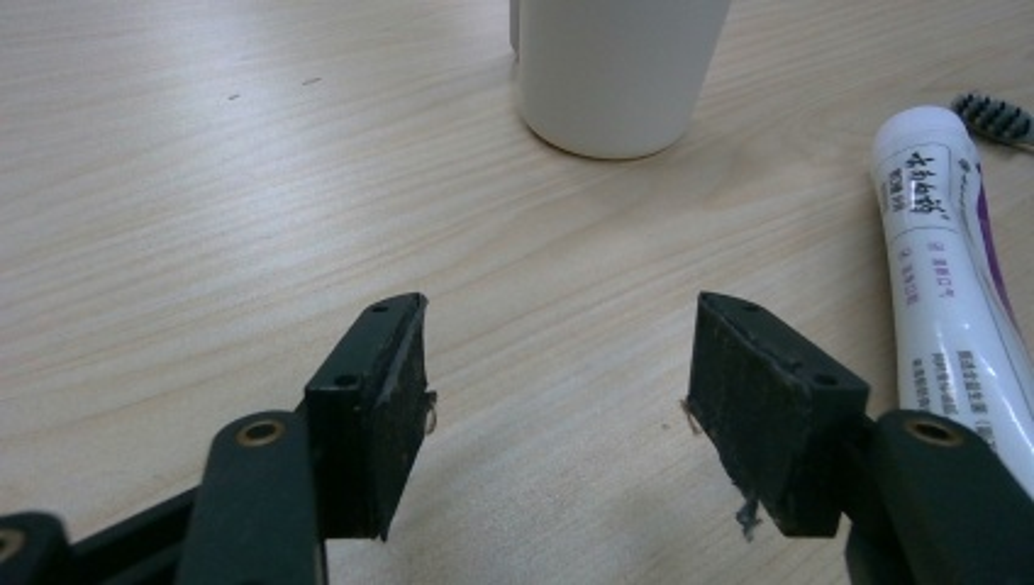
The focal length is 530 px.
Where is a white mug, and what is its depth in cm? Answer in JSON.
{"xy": [618, 74], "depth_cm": 17.0}
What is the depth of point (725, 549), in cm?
10.3
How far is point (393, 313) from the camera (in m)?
0.089
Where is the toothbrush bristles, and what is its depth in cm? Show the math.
Pixel: (993, 115)
Opposite edges: (988, 139), (1001, 102)
Size in the image = sqrt((1001 - 988)**2 + (139 - 102)**2) = 39 px
True size ~ 1.7 cm
Depth = focal length * true size / size in the image = 530 * 1.7 / 39 = 23.1 cm
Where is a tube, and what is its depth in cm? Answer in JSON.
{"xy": [952, 257], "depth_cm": 12.6}
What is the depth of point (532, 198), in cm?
17.8
